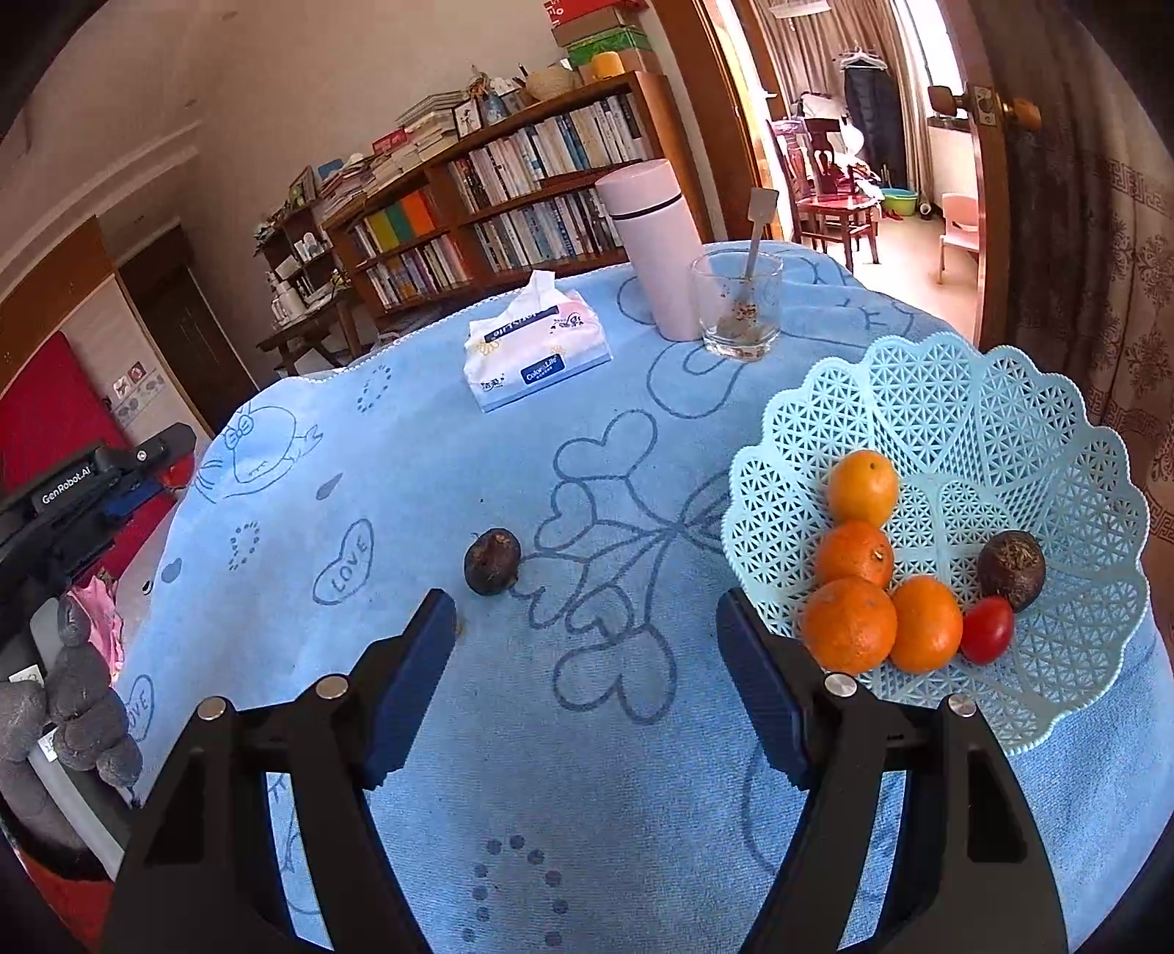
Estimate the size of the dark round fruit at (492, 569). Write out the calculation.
Physical span ≈ 3.7 cm
Edge pixels: (492, 528), (492, 594)
Span in the image = 594 − 528 = 66 px
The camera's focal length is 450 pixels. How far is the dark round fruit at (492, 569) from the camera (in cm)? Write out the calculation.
Distance = focal length × physical span / span in the image = 450 × 3.7 / 66 = 25.2 cm
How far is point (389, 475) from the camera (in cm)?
37.6
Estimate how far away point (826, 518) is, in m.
0.207
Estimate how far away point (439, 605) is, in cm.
10.6
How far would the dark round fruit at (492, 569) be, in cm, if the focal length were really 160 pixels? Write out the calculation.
Distance = focal length × physical span / span in the image = 160 × 3.7 / 66 = 9.0 cm
